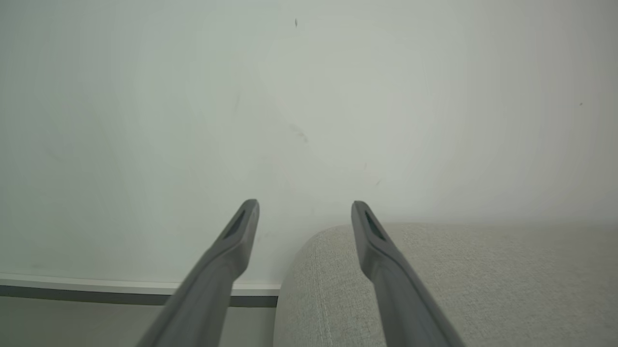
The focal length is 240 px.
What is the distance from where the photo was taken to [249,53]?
1.123 feet

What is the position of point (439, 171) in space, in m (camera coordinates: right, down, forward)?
(0.260, -0.042, 0.450)

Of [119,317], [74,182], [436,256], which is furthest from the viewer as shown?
[119,317]

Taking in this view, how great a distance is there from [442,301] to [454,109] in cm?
33.6

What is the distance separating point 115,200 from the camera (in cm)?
42.7

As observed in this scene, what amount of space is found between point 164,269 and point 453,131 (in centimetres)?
64.4

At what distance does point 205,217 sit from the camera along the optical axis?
0.459 m

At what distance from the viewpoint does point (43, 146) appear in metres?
0.374

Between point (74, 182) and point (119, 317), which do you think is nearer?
point (74, 182)

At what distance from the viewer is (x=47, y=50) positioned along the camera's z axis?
1.035ft

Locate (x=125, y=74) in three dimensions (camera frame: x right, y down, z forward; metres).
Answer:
(-0.267, -0.178, 0.340)

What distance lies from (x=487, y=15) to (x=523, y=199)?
37.9 centimetres

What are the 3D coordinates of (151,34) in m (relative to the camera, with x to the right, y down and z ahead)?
(-0.216, -0.226, 0.321)

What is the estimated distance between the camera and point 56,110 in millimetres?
352

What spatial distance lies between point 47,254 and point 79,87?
37.2cm

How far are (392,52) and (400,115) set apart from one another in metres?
0.098

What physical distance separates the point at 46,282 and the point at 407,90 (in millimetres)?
827

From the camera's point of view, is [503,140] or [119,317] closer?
[503,140]

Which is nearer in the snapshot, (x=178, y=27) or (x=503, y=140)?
(x=178, y=27)

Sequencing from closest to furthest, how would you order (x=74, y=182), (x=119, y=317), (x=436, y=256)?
(x=436, y=256) < (x=74, y=182) < (x=119, y=317)

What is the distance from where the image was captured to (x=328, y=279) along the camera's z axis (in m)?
0.255

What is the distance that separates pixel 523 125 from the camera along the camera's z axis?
41.4cm

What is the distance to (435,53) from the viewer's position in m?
0.358
